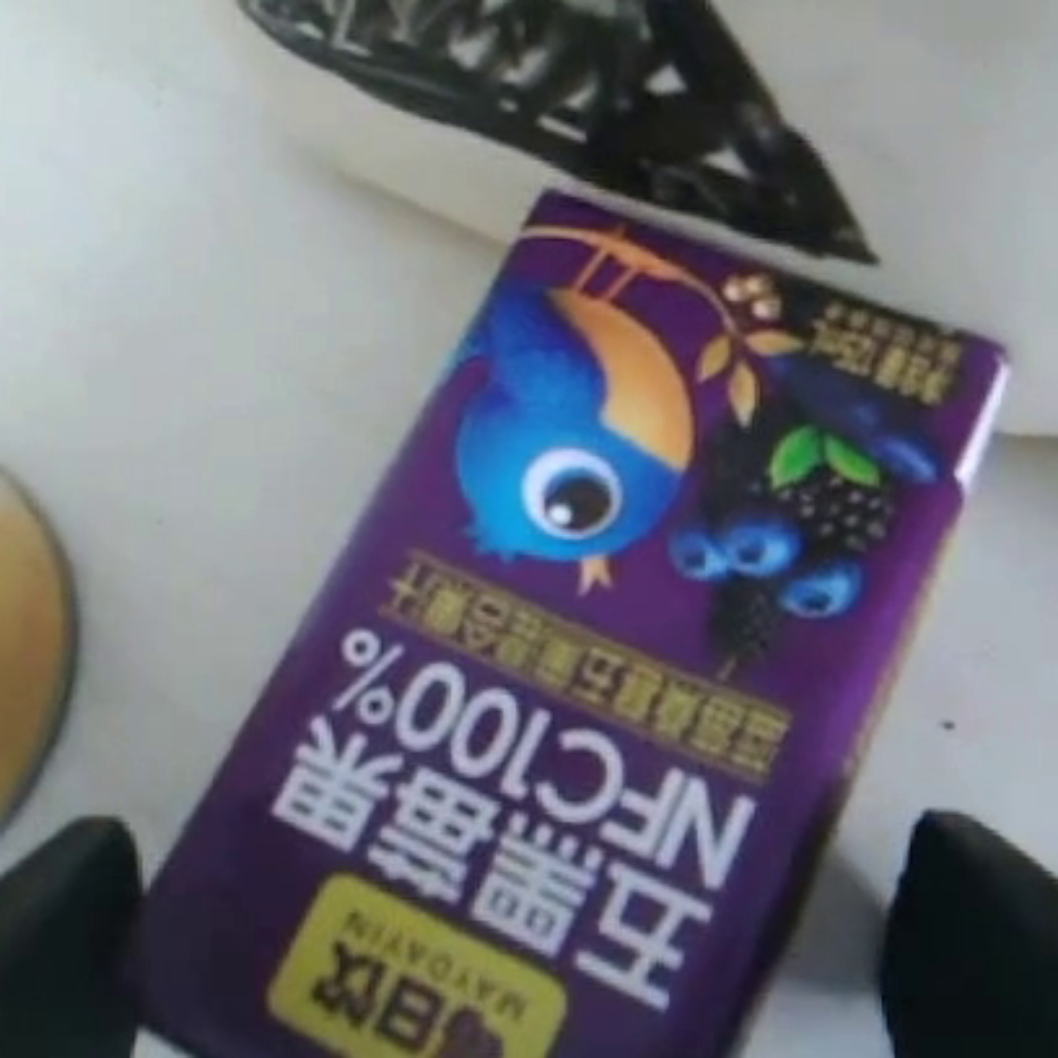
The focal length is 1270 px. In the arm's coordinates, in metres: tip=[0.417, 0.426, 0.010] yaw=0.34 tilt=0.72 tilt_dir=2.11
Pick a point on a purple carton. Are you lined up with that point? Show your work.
Purple carton: at (473, 906)
Going straight down, the gripper lands at: (534, 905)
Gap right in the picture ≈ -0.001 m
Gap up in the picture ≈ -0.003 m
Picture right, in the arm's axes = (cos(yaw), sin(yaw)) = (cos(0.34), sin(0.34)) = (0.943, 0.333)
Picture up, in the arm's axes = (-sin(yaw), cos(yaw)) = (-0.333, 0.943)
Move = gap right · picture right + gap up · picture up = -0.001 · (0.943, 0.333) + (-0.003) · (-0.333, 0.943) = (0.000, -0.003) m
New position = tip + move = (0.417, 0.426) + (0.000, -0.003) = (0.417, 0.423) m
Distance to move = √(0.000² + (-0.003)²) = 0.003 m
Lined up (within 0.02 m)? 0.003 < 0.02, so yes
